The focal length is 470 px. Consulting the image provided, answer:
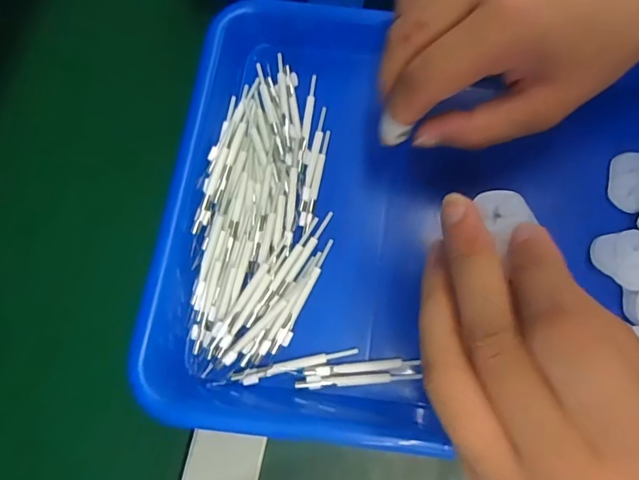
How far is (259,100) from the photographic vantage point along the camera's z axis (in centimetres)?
29.8

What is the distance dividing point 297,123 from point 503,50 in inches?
5.68

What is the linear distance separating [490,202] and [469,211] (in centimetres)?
1.7

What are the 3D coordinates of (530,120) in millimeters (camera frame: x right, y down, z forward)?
(101, -57, 207)

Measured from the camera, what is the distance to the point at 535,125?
0.687 feet

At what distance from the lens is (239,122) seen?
28.9 cm

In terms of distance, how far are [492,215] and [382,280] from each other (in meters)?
0.17

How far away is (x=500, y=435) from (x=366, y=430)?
103 millimetres

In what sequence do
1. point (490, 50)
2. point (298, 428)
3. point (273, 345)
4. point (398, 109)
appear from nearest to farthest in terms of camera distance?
point (490, 50)
point (398, 109)
point (298, 428)
point (273, 345)

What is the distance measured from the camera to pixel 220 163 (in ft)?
0.92

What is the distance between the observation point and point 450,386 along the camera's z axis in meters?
0.16

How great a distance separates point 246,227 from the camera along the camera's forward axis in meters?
0.28

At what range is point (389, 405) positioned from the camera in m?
0.27

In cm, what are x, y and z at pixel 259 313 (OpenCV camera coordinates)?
(-3.2, 4.0, 27.6)

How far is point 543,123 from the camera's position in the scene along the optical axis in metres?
0.21

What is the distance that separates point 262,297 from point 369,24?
180mm

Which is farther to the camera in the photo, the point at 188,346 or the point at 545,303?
the point at 188,346

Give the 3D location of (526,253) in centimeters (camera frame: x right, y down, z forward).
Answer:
(7.2, 0.4, 15.6)

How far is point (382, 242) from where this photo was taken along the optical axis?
34.6 cm

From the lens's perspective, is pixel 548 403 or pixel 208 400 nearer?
pixel 548 403

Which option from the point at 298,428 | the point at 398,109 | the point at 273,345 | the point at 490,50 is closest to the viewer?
the point at 490,50

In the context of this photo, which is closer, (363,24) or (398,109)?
(398,109)

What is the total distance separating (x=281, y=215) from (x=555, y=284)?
0.549ft
